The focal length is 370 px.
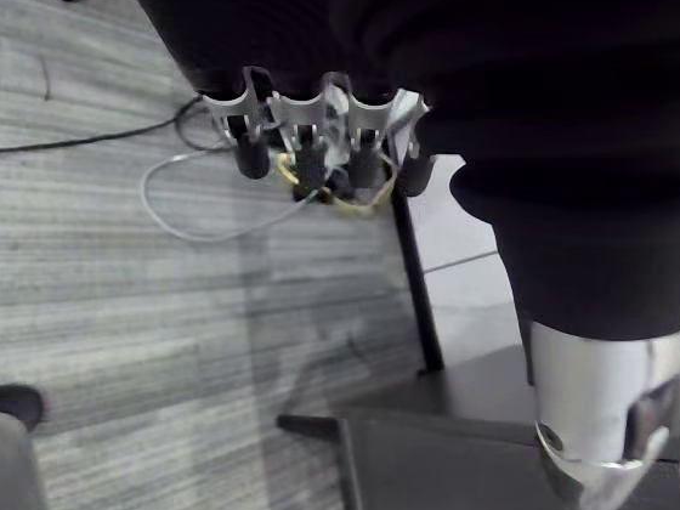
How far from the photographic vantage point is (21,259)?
1.629 feet

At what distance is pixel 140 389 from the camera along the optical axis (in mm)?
544

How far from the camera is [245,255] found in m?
0.711

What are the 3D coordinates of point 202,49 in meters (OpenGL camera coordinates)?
(-0.032, 0.048, -0.085)

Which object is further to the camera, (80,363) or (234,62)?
(80,363)

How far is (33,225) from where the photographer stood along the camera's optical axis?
0.515 meters

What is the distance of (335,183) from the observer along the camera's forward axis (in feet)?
2.725

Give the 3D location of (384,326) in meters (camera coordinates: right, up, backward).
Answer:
(0.109, -0.175, -0.884)

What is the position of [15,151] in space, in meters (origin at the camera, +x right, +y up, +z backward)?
(-0.476, 0.152, -0.525)

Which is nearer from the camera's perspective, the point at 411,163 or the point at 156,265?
the point at 411,163

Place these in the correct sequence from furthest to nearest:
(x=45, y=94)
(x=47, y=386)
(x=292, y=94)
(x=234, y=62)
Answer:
(x=45, y=94) → (x=47, y=386) → (x=292, y=94) → (x=234, y=62)

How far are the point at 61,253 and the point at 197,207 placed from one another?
22.2 cm

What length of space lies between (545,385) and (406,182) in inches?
4.40

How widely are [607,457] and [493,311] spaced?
77.9cm

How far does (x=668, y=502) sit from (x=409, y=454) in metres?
0.210

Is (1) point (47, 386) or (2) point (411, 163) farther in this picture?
(1) point (47, 386)

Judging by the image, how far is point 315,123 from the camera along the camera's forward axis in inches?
5.99

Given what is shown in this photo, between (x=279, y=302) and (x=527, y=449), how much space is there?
0.530 m

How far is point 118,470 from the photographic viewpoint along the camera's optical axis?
1.643 feet

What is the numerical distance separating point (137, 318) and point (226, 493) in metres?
0.315

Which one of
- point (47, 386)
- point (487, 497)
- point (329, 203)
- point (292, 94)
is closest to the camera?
point (292, 94)

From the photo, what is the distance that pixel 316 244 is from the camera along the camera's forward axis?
82.3 cm

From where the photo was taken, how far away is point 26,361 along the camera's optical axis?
0.471 m
